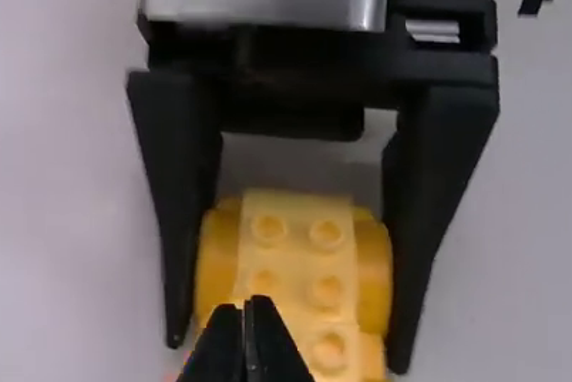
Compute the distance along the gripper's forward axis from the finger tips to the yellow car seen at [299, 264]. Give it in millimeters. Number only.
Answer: 45
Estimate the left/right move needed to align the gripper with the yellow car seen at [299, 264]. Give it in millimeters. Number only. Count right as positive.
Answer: 15
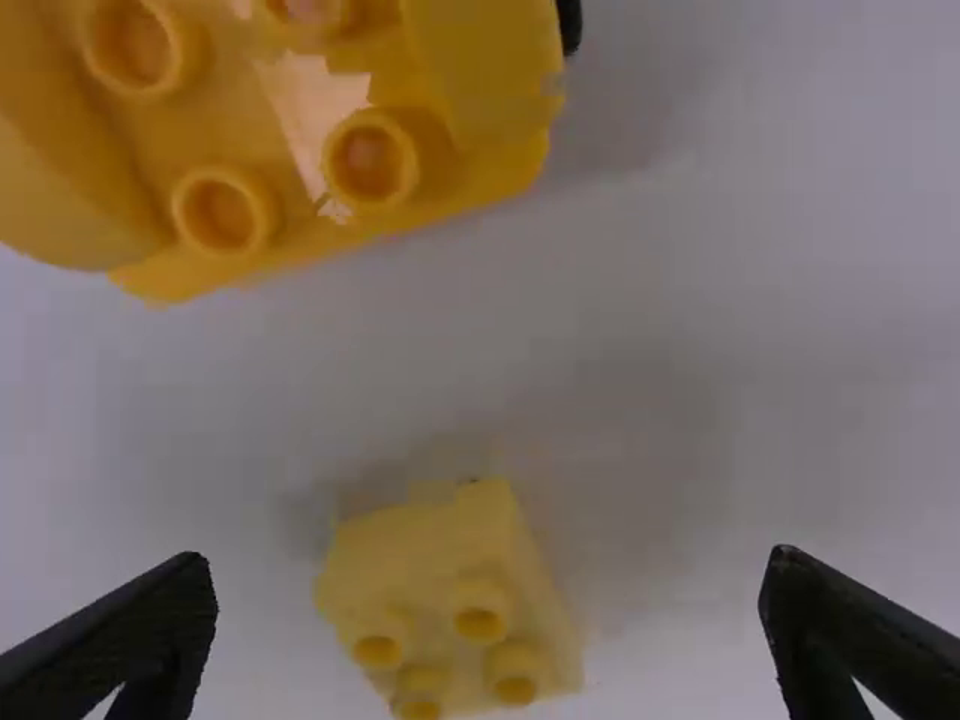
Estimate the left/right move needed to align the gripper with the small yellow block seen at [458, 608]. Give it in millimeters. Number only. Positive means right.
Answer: -4
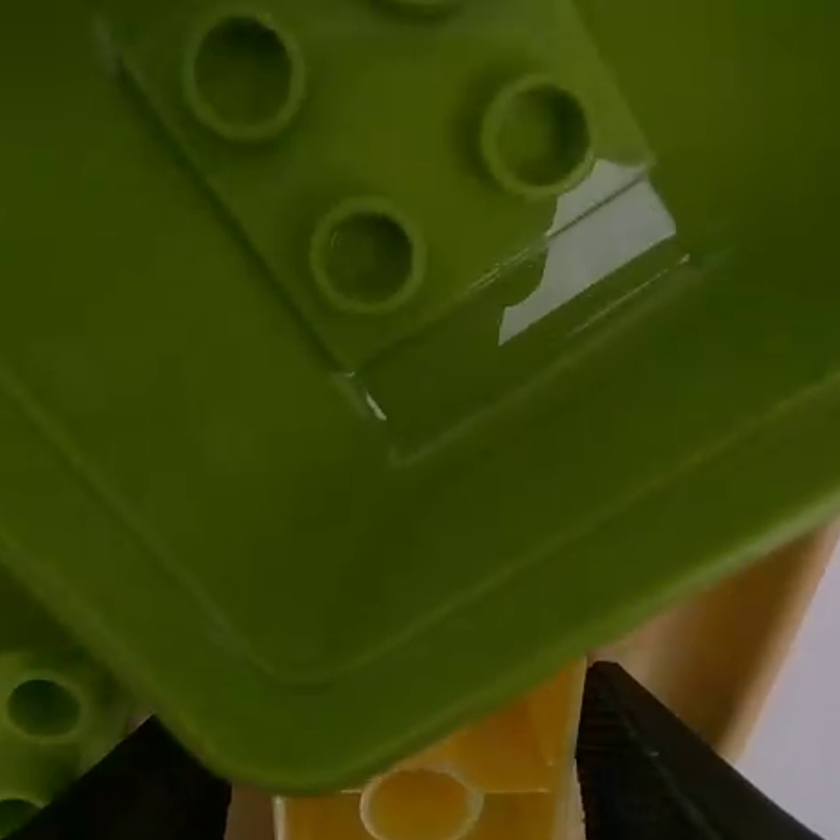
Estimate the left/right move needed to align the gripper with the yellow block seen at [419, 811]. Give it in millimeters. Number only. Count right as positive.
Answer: 2
